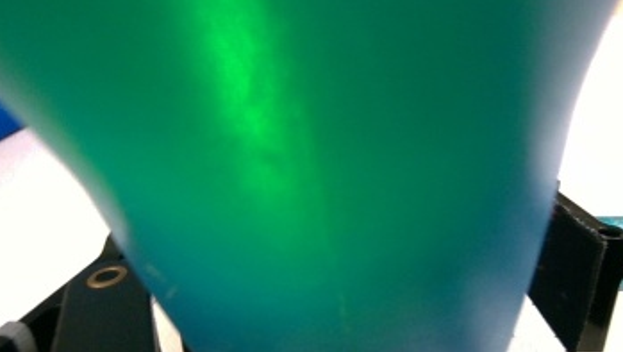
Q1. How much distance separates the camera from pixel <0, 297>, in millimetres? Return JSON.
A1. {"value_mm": 188}

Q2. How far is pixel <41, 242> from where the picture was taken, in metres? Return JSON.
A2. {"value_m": 0.208}

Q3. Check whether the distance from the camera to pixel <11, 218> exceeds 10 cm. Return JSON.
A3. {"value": true}

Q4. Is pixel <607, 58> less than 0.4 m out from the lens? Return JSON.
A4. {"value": true}

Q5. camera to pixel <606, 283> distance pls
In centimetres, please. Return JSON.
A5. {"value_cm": 7.2}

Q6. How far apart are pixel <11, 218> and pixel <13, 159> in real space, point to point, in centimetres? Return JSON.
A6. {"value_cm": 5.9}

